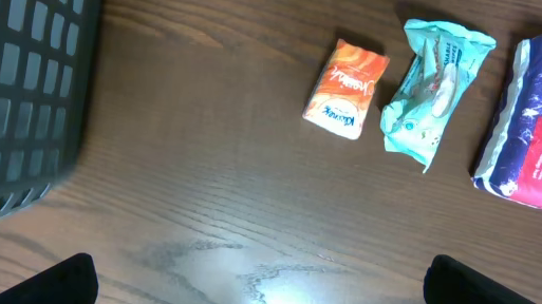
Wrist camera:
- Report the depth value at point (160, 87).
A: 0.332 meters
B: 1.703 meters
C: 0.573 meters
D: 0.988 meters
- A
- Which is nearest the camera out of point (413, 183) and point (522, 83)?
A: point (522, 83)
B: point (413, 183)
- A
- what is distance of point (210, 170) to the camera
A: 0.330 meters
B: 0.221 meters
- A
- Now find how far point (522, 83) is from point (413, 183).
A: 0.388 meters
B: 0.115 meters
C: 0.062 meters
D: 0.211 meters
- B
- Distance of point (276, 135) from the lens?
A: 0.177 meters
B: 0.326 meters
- B
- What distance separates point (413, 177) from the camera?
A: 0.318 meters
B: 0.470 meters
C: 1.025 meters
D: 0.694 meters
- A
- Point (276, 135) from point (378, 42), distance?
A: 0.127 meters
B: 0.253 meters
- A
